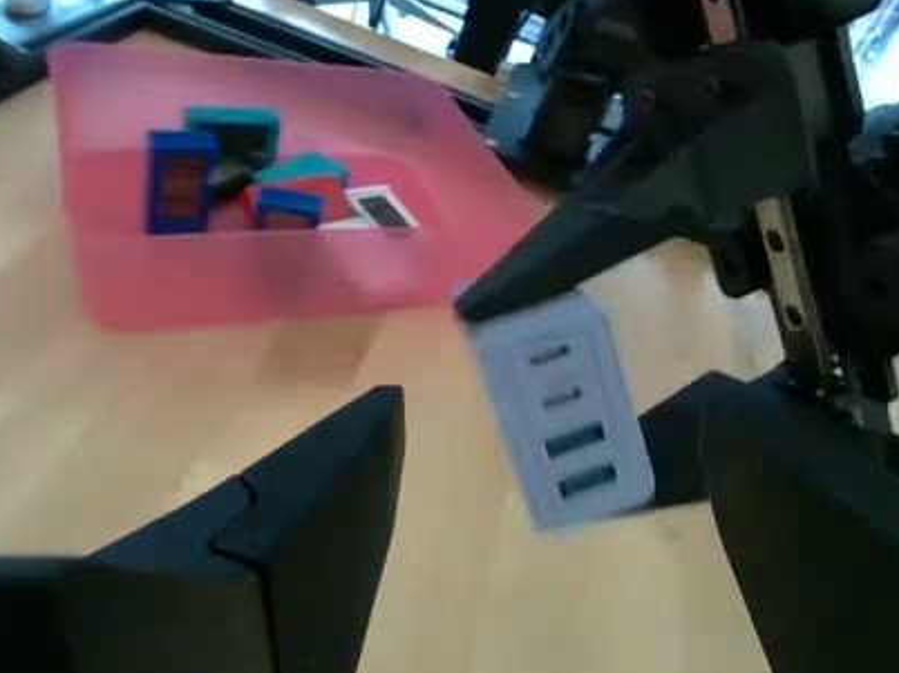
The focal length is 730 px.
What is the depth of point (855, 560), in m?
0.068
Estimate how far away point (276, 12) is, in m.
0.677
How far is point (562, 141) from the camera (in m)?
0.591
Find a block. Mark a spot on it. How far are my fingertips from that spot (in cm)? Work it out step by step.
Where the fingertips would meet: pixel (550, 420), depth ≈ 11.0 cm
Block: pixel (557, 416), depth ≈ 14.5 cm
Ahead = object depth - fingertip depth = 14.5 - 11.0 = 3.5 cm
Right of the fingertips ≈ 0.5 cm
Down from the fingertips ≈ 0.6 cm
Distance = sqrt(ahead^2 + right^2 + down^2) = sqrt(3.5^2 + 0.5^2 + 0.6^2) = 3.6 cm
